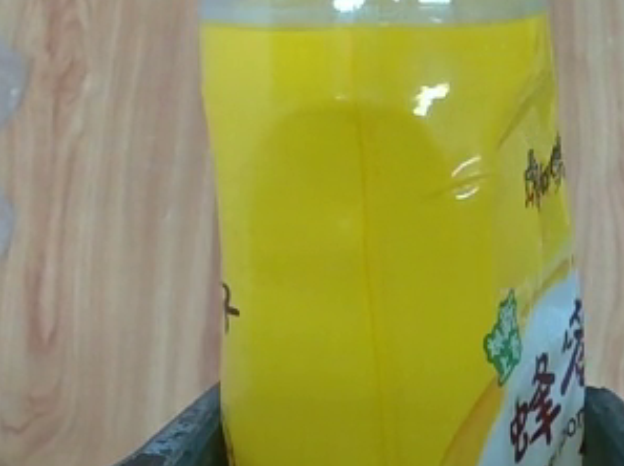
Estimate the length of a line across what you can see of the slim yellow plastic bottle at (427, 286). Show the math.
Real size ≈ 4.4 cm
Edge pixels: (223, 299), (576, 277)
Apparent size = sqrt((576 - 223)^2 + (299 - 277)^2) = 354 px
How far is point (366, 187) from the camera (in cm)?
9.6
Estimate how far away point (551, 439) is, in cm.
12.1
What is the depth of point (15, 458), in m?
0.44
